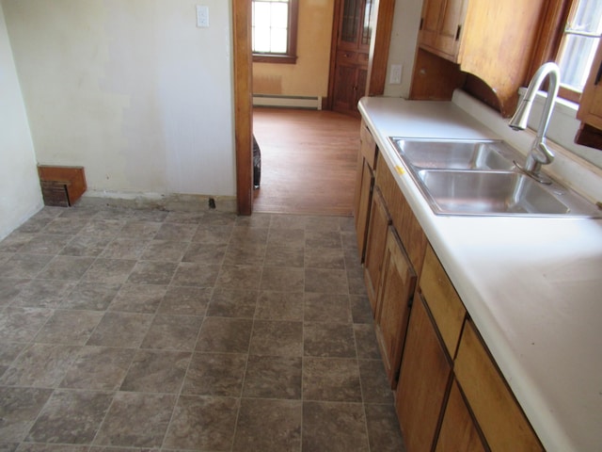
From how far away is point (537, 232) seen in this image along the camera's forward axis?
130cm

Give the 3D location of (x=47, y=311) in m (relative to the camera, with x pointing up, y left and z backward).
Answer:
(-0.42, 1.26, -2.28)

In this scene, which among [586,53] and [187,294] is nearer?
[586,53]

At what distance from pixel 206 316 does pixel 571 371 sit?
5.87ft

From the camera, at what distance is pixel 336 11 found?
244 inches

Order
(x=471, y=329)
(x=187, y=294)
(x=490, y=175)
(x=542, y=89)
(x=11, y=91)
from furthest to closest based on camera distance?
(x=11, y=91), (x=187, y=294), (x=542, y=89), (x=490, y=175), (x=471, y=329)

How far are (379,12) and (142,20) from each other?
1500 millimetres

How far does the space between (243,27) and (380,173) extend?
1.45 meters

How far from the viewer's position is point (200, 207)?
3434 mm

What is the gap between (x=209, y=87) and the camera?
3.09 m

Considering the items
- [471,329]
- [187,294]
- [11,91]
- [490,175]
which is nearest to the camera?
[471,329]

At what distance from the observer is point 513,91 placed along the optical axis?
216 centimetres

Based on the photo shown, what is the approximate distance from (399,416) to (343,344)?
1.78ft

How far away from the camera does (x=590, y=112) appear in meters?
1.05

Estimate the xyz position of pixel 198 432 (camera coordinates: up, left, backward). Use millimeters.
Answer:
(-765, 382, -1695)

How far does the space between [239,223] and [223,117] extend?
2.46ft

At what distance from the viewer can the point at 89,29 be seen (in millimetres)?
2949

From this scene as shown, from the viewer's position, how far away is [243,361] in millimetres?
2039

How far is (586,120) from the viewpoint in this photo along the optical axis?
1.06 m

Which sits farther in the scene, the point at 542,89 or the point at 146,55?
the point at 146,55

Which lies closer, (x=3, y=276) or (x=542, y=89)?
(x=542, y=89)

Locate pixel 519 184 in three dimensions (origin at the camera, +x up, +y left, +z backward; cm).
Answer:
(16, -83, -174)

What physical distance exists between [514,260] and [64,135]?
3.12 metres
